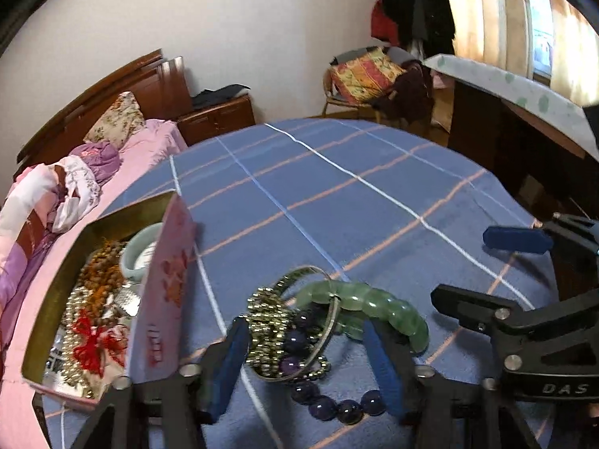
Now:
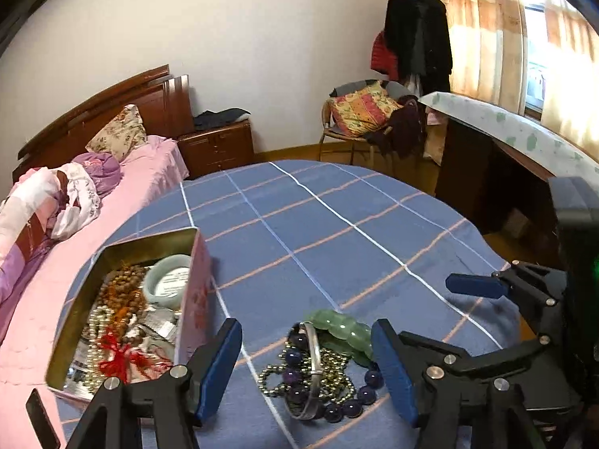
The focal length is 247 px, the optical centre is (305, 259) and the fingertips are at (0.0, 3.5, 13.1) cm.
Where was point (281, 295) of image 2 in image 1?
[270, 257]
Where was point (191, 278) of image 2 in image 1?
[161, 245]
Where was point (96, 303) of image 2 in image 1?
[77, 285]
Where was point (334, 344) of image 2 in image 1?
[346, 316]
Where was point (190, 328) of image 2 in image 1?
[156, 301]
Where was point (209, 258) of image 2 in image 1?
[192, 224]
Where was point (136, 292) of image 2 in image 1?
[113, 269]
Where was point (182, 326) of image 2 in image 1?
[143, 299]
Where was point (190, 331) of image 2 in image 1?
[155, 305]
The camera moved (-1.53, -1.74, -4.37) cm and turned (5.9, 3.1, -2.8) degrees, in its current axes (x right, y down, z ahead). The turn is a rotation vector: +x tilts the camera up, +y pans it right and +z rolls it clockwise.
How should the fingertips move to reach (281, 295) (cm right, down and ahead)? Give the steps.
In image 1: (270, 257)
Lens distortion: small
Without the rotation = (270, 257) rotated by (-5.9, -3.1, 2.8) degrees = (256, 281)
Shift in x = 256 - 281 = -25 px
Pixels from centre = 256 - 305 = -49 px
Depth = (focal length * move right - pixels from centre * move ahead) / shift = (247 * (-1.53) - (-49) * (-4.37)) / (-25) = (-377.91 - 214.13) / (-25) = -592.04 / (-25) = 23.7 cm
Right of the camera = (x - centre x) * depth / focal length = (281 - 305) * 23.7 / 247 = -2.3 cm
Down from the camera = (y - centre y) * depth / focal length = (295 - 259) * 23.7 / 247 = 3.5 cm
From the fingertips = (right, down, depth) - fingertips = (-2.3, 3.5, 23.7) - (0.0, 3.5, 13.1) = (-2.3, 0.0, 10.6) cm
Is that point where the fingertips would close? no
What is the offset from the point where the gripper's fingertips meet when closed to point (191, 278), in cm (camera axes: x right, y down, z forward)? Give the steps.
In image 1: (161, 245)
Lens distortion: too large to triangulate
Estimated depth ≈ 19.4 cm
Right of the camera ≈ -9.7 cm
Down from the camera ≈ 1.6 cm
From the fingertips = (right, down, depth) - fingertips = (-9.7, 1.6, 19.4) - (0.0, 3.5, 13.1) = (-9.7, -1.9, 6.3) cm
Is that point where the fingertips would close? no
